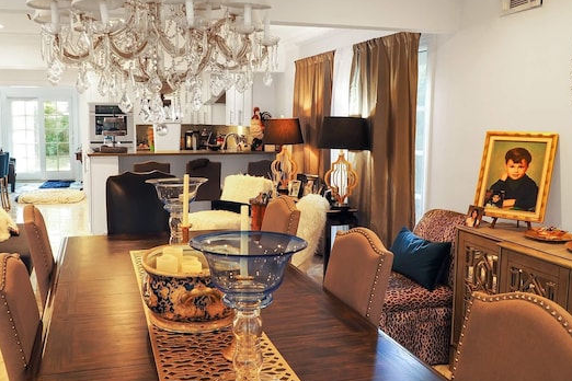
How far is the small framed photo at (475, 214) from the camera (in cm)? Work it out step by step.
Endpoints: (477, 205), (472, 227)
Real size ~ 13.3 cm
Size in the image = sqrt((477 - 472)**2 + (227 - 205)**2) = 23 px
Focal length ~ 550 px
Distance = focal length * real size / size in the image = 550 * 13.3 / 23 = 318.0 cm
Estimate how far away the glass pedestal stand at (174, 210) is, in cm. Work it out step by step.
Endpoints: (176, 177), (176, 243)
Real size ~ 32.3 cm
Size in the image = 243 - 177 = 66 px
Distance = focal length * real size / size in the image = 550 * 32.3 / 66 = 269.2 cm
